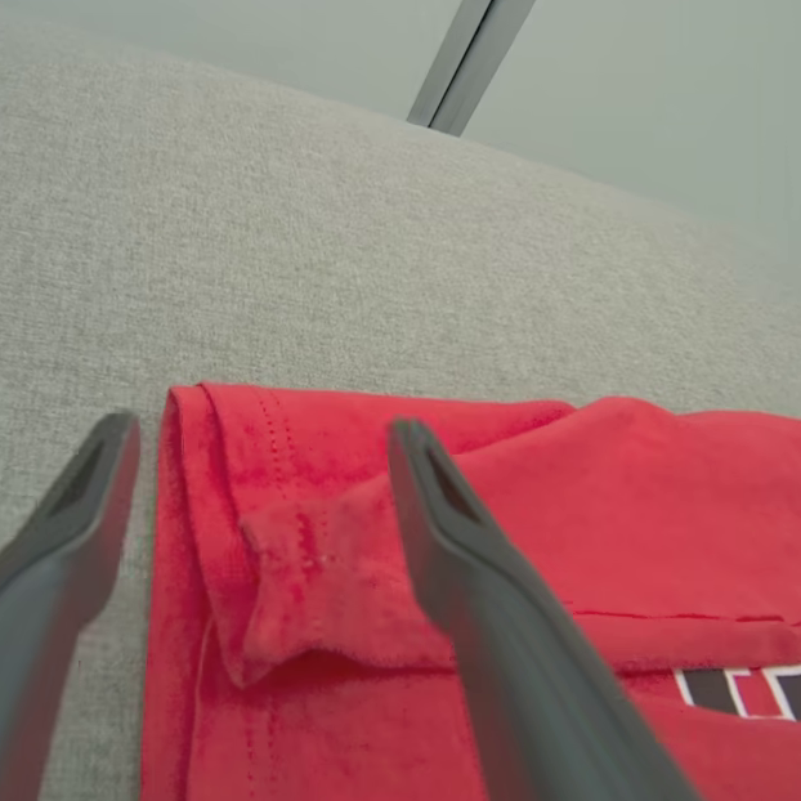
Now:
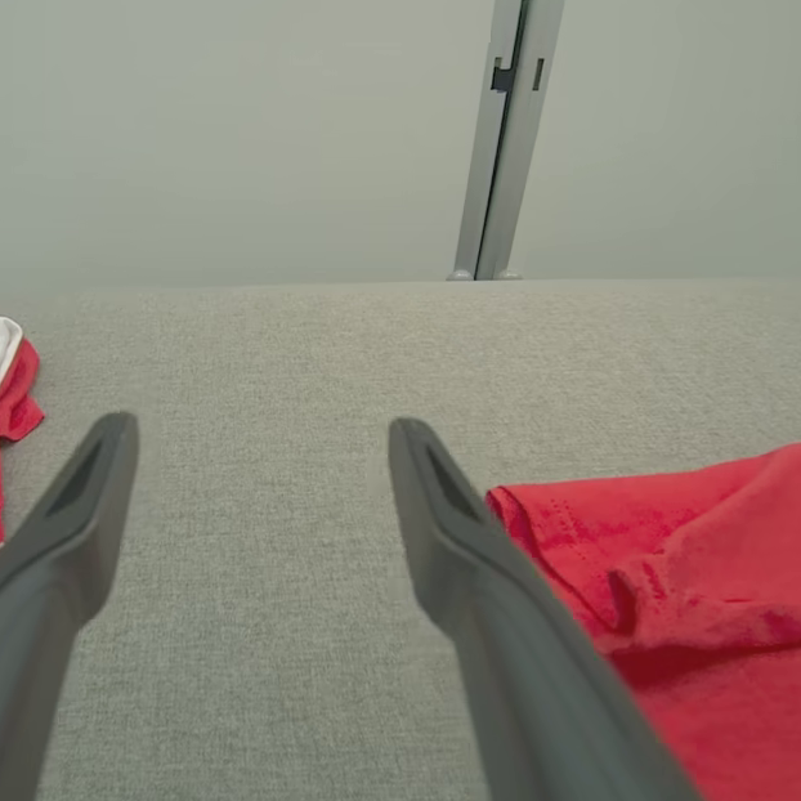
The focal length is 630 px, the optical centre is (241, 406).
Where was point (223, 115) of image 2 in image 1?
out of view
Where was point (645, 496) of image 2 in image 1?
[665, 459]
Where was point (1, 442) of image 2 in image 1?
out of view
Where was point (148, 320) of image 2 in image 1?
[41, 58]
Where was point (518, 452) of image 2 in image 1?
[512, 365]
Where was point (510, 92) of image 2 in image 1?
out of view
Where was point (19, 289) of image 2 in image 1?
out of view
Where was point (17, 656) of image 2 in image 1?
on the gripper
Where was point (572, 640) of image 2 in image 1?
on the gripper
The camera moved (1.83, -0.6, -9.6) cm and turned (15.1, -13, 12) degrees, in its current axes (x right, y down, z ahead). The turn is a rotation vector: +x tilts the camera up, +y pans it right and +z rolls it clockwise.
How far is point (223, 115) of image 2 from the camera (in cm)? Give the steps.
Match in image 1: out of view, so can't triangulate
Estimated depth ≈ 75.4 cm
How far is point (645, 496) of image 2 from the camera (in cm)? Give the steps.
Match in image 1: (665, 459)
Lens distortion: small
Without the rotation = (665, 459) rotated by (-15.1, 13, -12) degrees = (965, 530)
Disparity in x = 965 − 645 = 320 px
Pixels from centre = 965 − 241 = 724 px
Depth = (focal length × move right − pixels from centre × move ahead) ÷ disparity = (630 × 1.83 − 724 × (-9.6)) ÷ 320 = (1152.9 − (-6950.4)) ÷ 320 = 8103.3 ÷ 320 = 25.3 cm
